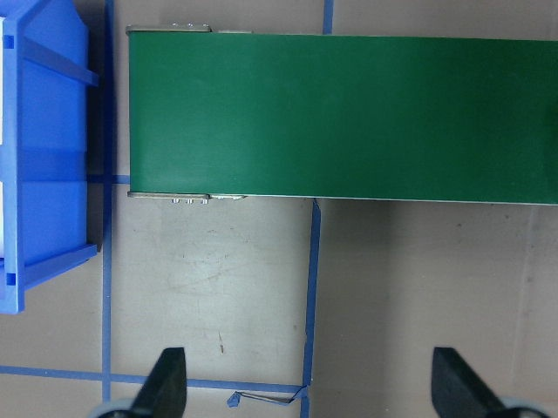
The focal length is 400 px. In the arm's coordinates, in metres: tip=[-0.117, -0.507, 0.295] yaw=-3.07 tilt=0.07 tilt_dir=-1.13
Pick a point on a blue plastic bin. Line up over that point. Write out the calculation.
Blue plastic bin: pixel (47, 77)
Where the gripper would land: (301, 247)
Error right in the picture ≈ -0.228 m
Error up in the picture ≈ 0.173 m
Picture right, in the arm's axes = (cos(yaw), sin(yaw)) = (cos(-3.07), sin(-3.07)) = (-0.997, -0.072)
Picture up, in the arm's axes = (-sin(yaw), cos(yaw)) = (0.072, -0.997)
Move = error right · picture right + error up · picture up = -0.228 · (-0.997, -0.072) + 0.173 · (0.072, -0.997) = (0.240, -0.156) m
New position = tip + move = (-0.117, -0.507) + (0.240, -0.156) = (0.123, -0.663) m
Distance to move = √(0.240² + (-0.156)²) = 0.286 m
Lined up before moving (within 0.02 m)? 0.286 ≥ 0.02, so no
